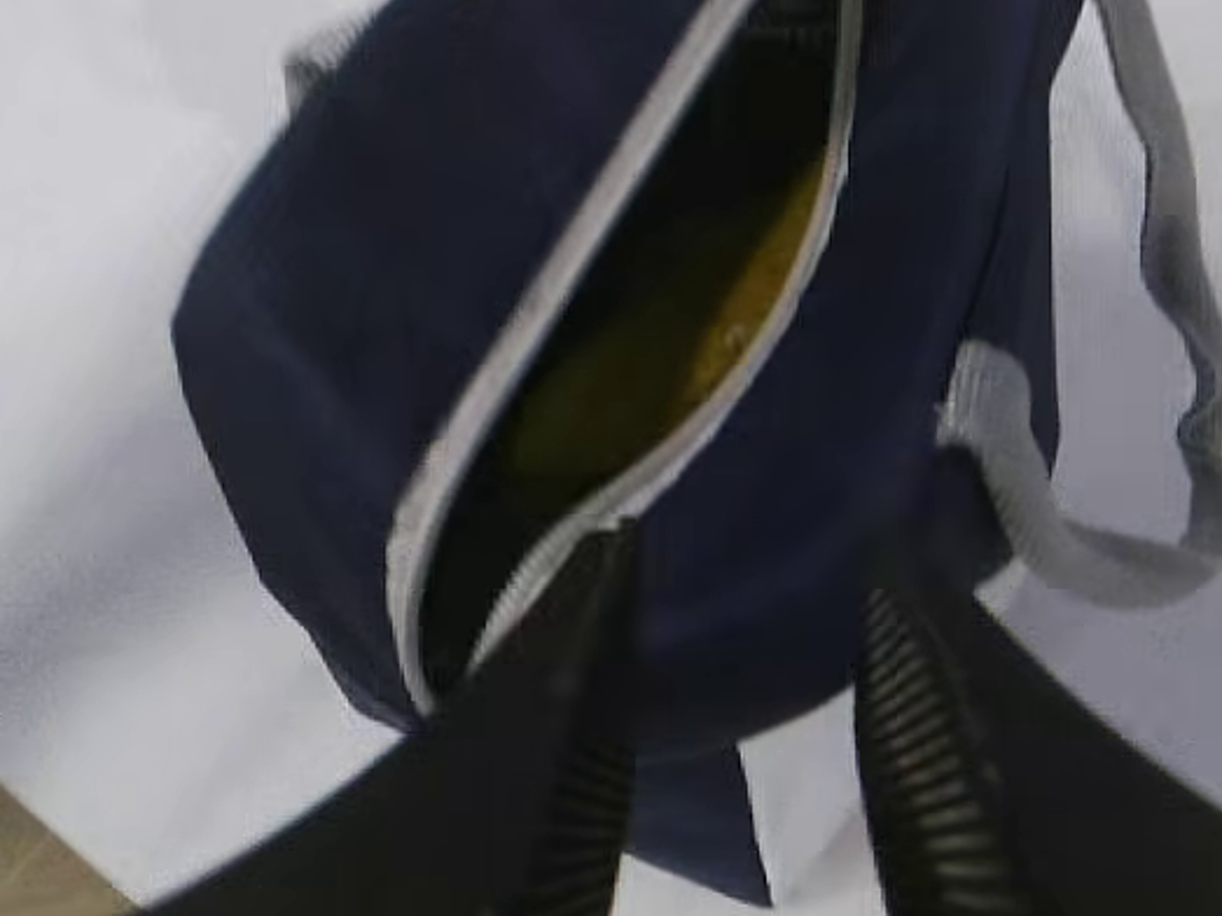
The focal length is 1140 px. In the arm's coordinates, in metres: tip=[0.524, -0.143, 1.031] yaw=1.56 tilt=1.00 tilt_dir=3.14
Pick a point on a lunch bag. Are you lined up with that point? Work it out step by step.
Lunch bag: at (351, 239)
Going straight down, the gripper lands at: (746, 889)
Error right in the image ≈ -0.067 m
Error up in the image ≈ 0.084 m
Image right, in the arm's axes = (cos(yaw), sin(yaw)) = (cos(1.56), sin(1.56)) = (0.011, 1.000)
Image up, in the arm's axes = (-sin(yaw), cos(yaw)) = (-1.000, 0.011)
Move = error right · image right + error up · image up = -0.067 · (0.011, 1.000) + 0.084 · (-1.000, 0.011) = (-0.085, -0.066) m
Target = tip + move = (0.524, -0.143) + (-0.085, -0.066) = (0.439, -0.209) m
Distance to move = √((-0.085)² + (-0.066)²) = 0.108 m
Lined up (within 0.02 m)? 0.108 ≥ 0.02, so no
